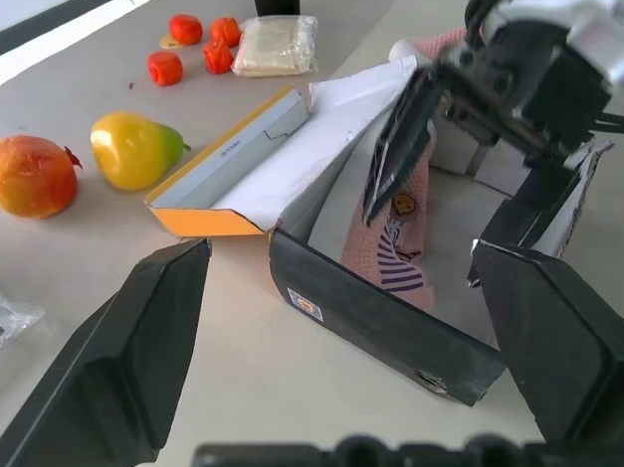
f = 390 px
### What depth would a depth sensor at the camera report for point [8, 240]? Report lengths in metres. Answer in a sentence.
The z-distance from the camera to point [8, 240] is 0.309 m.

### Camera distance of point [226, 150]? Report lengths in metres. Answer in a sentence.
In camera coordinates, point [226, 150] has a depth of 0.316 m.

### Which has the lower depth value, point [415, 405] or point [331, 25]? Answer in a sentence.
Between point [331, 25] and point [415, 405], the nearer to the camera turns out to be point [415, 405].

